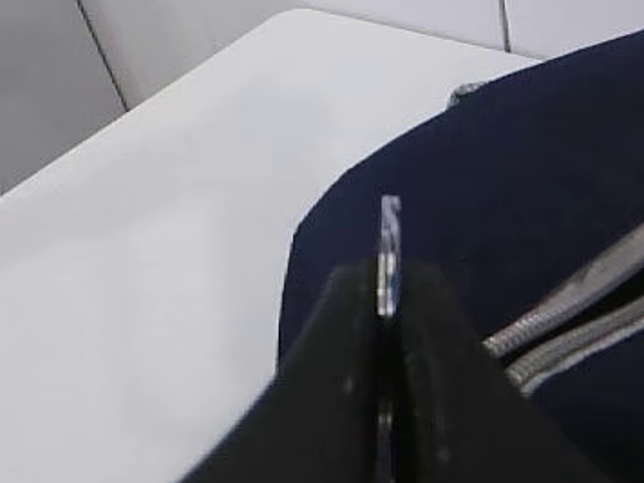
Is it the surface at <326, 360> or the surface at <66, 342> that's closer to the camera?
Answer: surface at <326, 360>
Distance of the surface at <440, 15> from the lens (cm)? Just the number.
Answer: 73.3
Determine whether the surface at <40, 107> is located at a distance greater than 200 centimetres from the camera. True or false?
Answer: False
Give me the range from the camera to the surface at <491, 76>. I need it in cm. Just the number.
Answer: 67.2
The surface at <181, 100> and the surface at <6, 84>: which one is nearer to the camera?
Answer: surface at <181, 100>
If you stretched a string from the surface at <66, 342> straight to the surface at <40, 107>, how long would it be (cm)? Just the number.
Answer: 69.8
